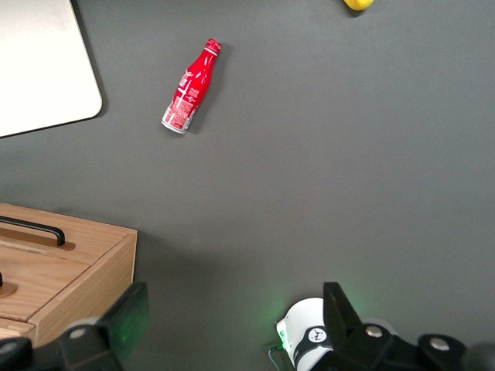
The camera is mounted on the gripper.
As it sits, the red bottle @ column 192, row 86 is 5.9 centimeters tall.
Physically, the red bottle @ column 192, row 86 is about 18.7 centimeters in length.
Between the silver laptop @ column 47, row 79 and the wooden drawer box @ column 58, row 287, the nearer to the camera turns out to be the wooden drawer box.
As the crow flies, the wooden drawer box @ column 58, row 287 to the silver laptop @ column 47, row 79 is 42.6 centimeters.
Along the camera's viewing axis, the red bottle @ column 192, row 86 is 55.7 centimeters out.
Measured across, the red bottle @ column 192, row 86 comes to 5.1 centimeters.
